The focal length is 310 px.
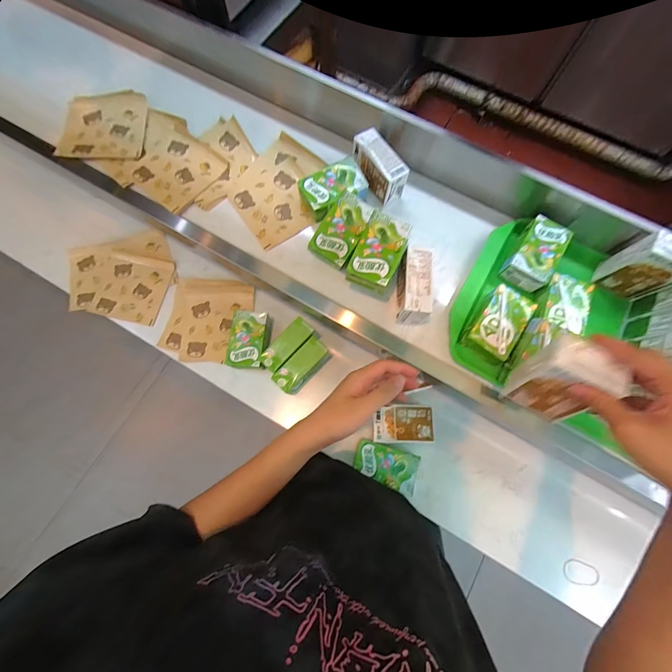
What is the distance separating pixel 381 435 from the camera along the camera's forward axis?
539 mm

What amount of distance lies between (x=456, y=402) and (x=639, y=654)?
1.188 feet

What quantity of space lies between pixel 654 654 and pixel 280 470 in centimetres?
34.2

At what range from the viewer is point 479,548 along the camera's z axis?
0.541 meters

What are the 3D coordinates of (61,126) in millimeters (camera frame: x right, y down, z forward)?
(-569, -433, 639)

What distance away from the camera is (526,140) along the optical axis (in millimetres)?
1610

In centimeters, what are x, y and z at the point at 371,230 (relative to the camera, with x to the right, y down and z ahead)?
(5.2, -15.7, 45.9)

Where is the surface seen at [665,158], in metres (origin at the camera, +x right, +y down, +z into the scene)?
(1.527, -0.823, 1.433)

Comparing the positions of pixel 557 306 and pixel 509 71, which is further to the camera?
pixel 509 71

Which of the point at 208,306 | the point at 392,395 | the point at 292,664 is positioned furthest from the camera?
the point at 208,306

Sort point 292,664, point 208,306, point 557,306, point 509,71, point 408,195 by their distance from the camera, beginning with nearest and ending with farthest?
point 292,664 → point 557,306 → point 408,195 → point 208,306 → point 509,71

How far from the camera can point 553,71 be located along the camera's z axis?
4.362 feet

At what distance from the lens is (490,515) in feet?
1.820

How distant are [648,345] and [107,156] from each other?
96.6cm

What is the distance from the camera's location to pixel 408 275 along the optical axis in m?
0.465

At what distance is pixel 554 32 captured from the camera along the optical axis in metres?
1.276

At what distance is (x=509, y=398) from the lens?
384 millimetres

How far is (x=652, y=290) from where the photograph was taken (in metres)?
0.478

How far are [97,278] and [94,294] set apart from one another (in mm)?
36

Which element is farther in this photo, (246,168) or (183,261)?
(183,261)

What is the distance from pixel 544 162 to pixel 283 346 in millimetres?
1869

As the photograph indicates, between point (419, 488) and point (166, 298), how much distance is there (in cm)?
63.0

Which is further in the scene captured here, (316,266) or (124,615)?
(316,266)
